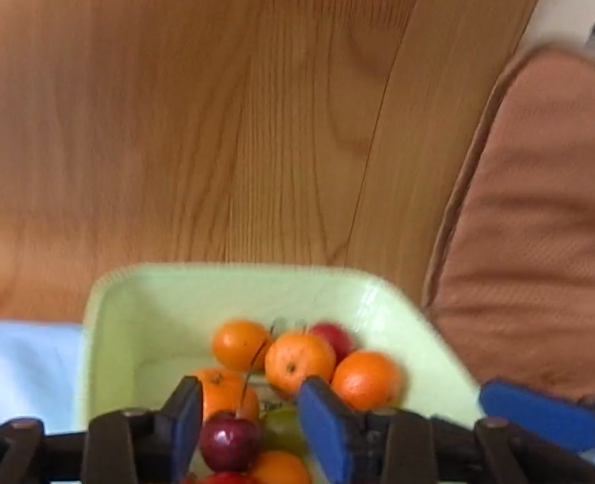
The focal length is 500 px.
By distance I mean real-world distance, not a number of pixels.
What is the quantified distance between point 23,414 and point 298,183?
22.1 centimetres

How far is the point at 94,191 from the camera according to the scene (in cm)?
30.3

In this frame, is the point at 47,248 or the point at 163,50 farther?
the point at 47,248

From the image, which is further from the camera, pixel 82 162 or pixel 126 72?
pixel 82 162

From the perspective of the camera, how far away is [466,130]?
13.33 inches

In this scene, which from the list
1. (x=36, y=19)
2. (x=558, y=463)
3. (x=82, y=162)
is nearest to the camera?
(x=558, y=463)

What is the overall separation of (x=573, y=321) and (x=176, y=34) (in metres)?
0.381

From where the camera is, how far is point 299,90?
0.297m

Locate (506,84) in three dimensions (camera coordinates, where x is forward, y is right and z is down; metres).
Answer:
(0.317, 0.146, -0.110)

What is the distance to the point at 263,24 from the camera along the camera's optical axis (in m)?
0.265

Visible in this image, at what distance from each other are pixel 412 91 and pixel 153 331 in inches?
8.63

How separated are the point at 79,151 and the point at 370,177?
0.193m

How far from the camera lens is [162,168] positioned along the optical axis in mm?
308

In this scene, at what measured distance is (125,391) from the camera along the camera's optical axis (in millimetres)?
234

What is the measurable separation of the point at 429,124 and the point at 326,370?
0.181 meters

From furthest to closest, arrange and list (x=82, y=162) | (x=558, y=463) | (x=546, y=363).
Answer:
(x=546, y=363) → (x=82, y=162) → (x=558, y=463)

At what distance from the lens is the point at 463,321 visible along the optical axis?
1.205ft

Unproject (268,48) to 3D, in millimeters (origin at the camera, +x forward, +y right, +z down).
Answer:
(275, -16, -111)

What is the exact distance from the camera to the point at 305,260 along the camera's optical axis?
0.366 metres

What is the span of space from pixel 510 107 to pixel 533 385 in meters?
0.190

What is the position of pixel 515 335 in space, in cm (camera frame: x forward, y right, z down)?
(35.8, 16.9, 6.9)

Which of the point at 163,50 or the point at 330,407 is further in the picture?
the point at 163,50

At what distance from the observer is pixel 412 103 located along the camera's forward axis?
31.9 centimetres
